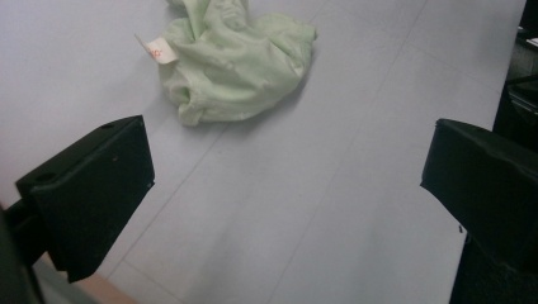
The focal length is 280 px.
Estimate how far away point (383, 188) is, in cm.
21.5
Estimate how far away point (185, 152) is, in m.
0.204
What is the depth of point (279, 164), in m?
0.211
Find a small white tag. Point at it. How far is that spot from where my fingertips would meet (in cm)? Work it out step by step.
Where the fingertips would meet: pixel (281, 140), depth ≈ 10.8 cm
Small white tag: pixel (156, 50), depth ≈ 19.1 cm
Forward = object depth - fingertip depth = 19.1 - 10.8 = 8.3 cm
Right of the fingertips ≈ -8.3 cm
Down from the fingertips ≈ -6.7 cm
Straight-line distance = √(forward² + right² + down²) = √(8.3² + (-8.3)² + (-6.7)²) = 13.5 cm
